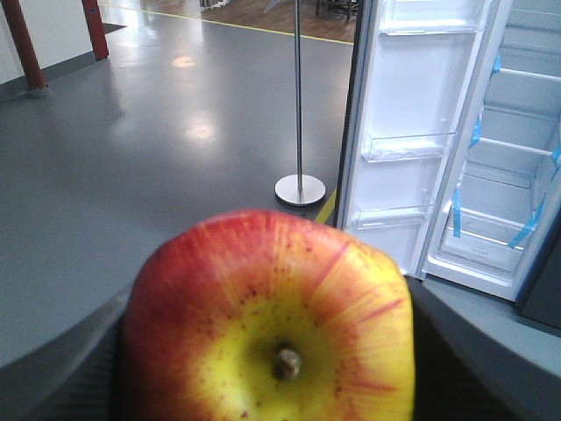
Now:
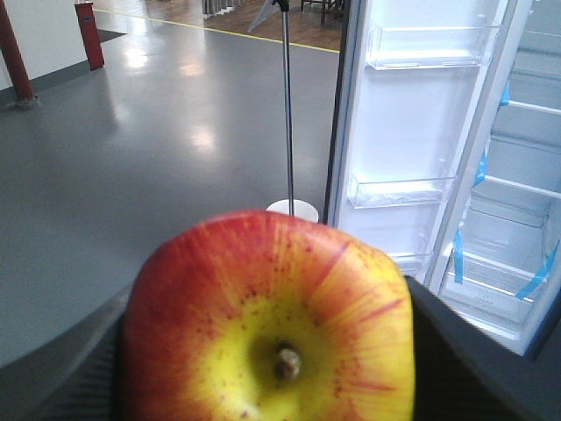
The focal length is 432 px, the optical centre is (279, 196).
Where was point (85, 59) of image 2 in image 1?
[90, 50]
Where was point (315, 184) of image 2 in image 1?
[319, 162]
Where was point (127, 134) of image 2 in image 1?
[133, 120]
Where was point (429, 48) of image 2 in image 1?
[433, 18]
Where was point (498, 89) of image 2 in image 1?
[490, 59]
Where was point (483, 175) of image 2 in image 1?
[478, 138]
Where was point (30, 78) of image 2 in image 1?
[41, 68]
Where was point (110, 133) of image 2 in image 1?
[117, 119]
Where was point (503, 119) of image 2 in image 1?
[494, 89]
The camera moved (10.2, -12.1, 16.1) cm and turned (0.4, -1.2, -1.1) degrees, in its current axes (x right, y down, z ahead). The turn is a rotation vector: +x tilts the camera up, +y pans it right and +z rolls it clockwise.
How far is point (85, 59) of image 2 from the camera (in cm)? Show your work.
Same point in image 1: (90, 50)
Lens distortion: small
Without the rotation = (90, 50) rotated by (-0.4, 1.2, 1.1) degrees = (104, 51)
Parallax in x = 104 - 85 = 19 px
Pixels from centre = 104 - 279 = -175 px
Depth = (focal length * move right - pixels from centre * move ahead) / parallax = (432 * 10.2 - (-175) * 16.1) / 19 = (4406.4 - (-2817.5)) / 19 = 7223.9 / 19 = 380.2 cm
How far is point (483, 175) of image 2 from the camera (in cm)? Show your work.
Same point in image 1: (478, 138)
Lens distortion: small
Without the rotation = (478, 138) rotated by (-0.4, 1.2, 1.1) degrees = (490, 144)
Parallax in y = 144 - 175 = -31 px
Pixels from centre = 144 - 196 = -52 px
Depth = (focal length * move down - pixels from centre * move ahead) / parallax = (432 * (-12.1) - (-52) * 16.1) / (-31) = (-5227.2 - (-837.2)) / (-31) = -4390 / (-31) = 141.6 cm
